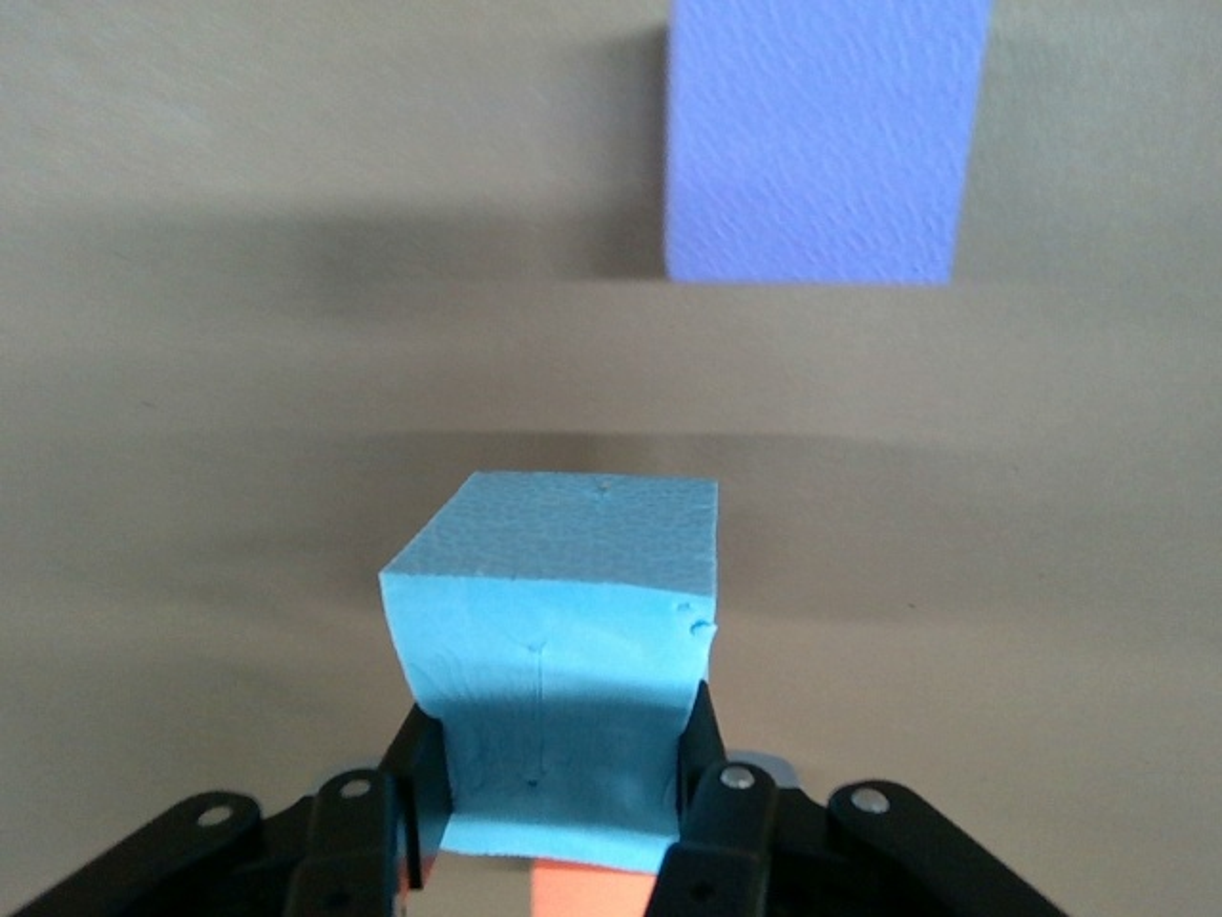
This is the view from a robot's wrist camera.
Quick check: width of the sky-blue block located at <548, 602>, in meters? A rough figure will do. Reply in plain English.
0.06 meters wide.
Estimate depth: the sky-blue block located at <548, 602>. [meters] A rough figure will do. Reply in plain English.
Roughly 0.13 meters from the viewpoint.
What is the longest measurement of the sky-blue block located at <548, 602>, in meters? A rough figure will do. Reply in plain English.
I make the sky-blue block located at <548, 602> about 0.08 meters.
